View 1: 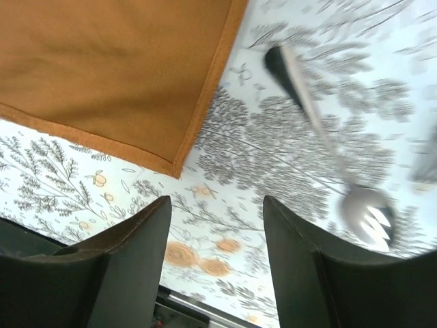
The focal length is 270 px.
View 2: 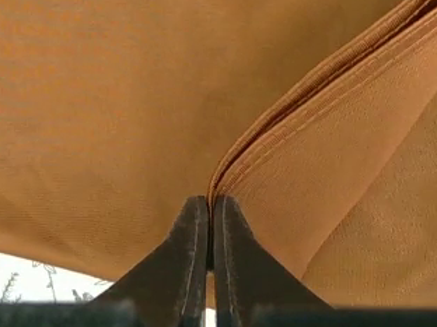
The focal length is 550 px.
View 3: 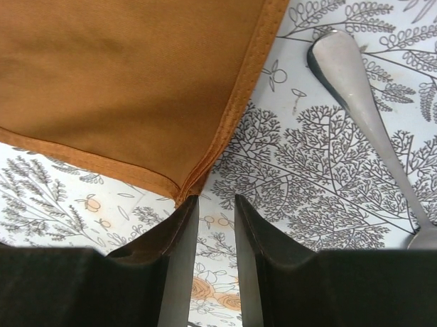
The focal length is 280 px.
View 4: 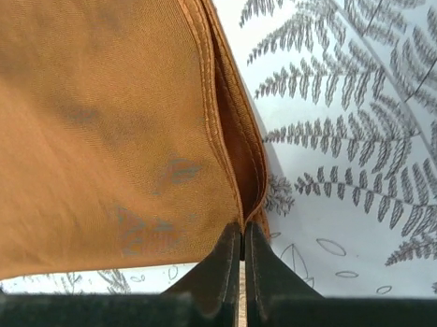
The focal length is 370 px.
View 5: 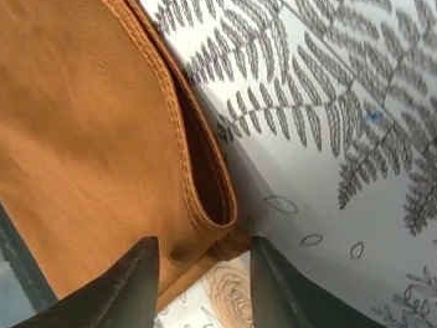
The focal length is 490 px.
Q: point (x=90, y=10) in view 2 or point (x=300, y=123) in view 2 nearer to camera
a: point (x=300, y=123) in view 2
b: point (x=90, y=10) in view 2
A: a
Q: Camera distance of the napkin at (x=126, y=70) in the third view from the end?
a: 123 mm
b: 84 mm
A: a
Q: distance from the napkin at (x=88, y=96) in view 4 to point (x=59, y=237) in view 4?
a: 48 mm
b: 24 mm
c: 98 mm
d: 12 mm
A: c
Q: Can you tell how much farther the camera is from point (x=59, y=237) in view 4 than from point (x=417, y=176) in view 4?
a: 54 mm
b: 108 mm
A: b
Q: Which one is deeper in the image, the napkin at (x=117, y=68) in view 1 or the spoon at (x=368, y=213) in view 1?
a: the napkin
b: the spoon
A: b
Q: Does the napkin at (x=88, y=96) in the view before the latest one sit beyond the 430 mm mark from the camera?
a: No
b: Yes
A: a
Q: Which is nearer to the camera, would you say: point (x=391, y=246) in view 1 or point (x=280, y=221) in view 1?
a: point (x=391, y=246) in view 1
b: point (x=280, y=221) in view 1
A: b
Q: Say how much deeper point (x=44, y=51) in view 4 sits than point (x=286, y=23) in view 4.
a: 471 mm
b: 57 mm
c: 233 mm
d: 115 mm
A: b
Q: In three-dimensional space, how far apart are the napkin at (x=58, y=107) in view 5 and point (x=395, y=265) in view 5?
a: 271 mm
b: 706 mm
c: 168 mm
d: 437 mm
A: c
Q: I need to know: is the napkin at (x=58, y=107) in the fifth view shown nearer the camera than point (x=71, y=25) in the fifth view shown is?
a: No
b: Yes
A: a
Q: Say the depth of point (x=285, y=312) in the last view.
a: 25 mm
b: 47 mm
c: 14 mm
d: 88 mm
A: d
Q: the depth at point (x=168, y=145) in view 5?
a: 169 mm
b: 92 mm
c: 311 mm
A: a
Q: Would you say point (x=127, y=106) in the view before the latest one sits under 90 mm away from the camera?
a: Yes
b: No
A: b
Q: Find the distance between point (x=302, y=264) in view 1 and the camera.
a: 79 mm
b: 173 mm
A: a
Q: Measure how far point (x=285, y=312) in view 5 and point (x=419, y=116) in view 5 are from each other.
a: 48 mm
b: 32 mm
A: a
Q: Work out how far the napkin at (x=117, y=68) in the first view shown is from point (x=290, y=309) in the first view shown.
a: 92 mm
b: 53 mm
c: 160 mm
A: c
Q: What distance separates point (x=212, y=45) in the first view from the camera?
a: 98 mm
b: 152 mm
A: b
